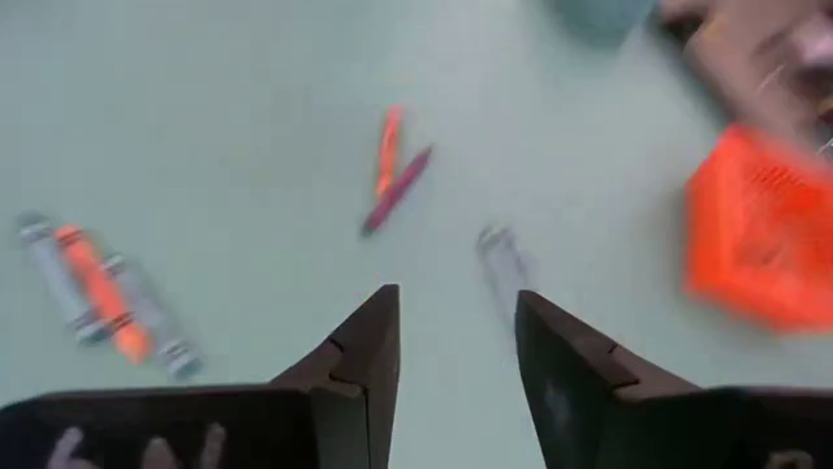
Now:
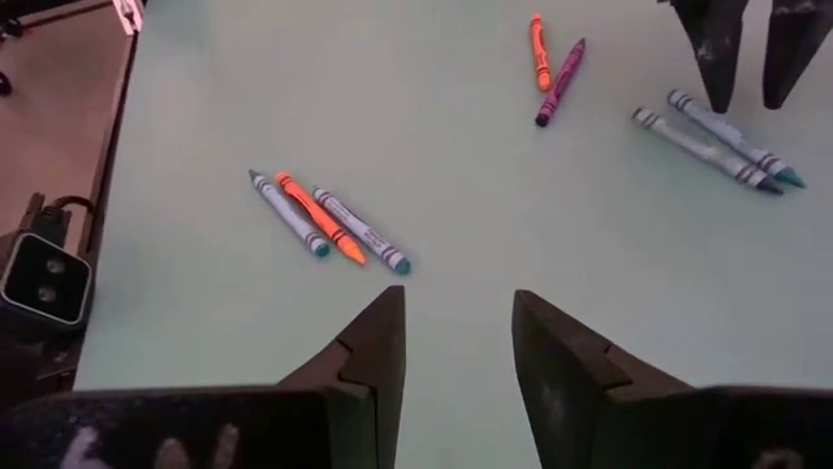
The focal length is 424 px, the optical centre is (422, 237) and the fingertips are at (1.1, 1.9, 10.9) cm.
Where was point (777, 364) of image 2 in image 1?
out of view
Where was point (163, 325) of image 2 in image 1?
out of view
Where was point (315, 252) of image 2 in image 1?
[83, 340]
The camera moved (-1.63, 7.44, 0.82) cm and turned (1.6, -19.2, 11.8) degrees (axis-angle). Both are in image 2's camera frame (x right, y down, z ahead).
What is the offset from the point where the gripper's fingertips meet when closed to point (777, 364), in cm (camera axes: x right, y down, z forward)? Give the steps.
In image 1: out of view, so can't triangulate
Depth ≈ 17.7 cm
Right of the camera ≈ 15.1 cm
Down from the camera ≈ 5.4 cm
Offset = (right, down, depth) − fingertips = (15.1, 5.4, 17.7) − (1.1, 1.9, 10.9) = (14.0, 3.5, 6.8) cm
Is that point where the fingertips would close? no
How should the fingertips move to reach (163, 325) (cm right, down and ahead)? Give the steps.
In image 1: out of view, so can't triangulate
Depth ≈ 23.4 cm
Right of the camera ≈ -14.5 cm
Down from the camera ≈ 4.9 cm
Offset = (right, down, depth) − fingertips = (-14.5, 4.9, 23.4) − (1.1, 1.9, 10.9) = (-15.6, 3.0, 12.5) cm
Is that point where the fingertips would close? no
